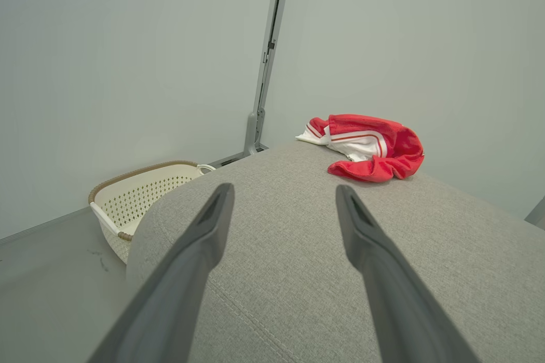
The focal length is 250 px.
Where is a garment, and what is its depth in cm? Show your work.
Location: (379, 144)
Edge pixels: (296, 138), (423, 157)
Size in pixels = sqrt((423 - 296)^2 + (157 - 138)^2) = 128 px
Actual size ≈ 25.8 cm
Depth = focal length * actual size / size in pixels = 250 * 25.8 / 128 = 50.4 cm
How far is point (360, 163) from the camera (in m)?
0.430
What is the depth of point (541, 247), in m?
0.365
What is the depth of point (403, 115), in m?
0.781
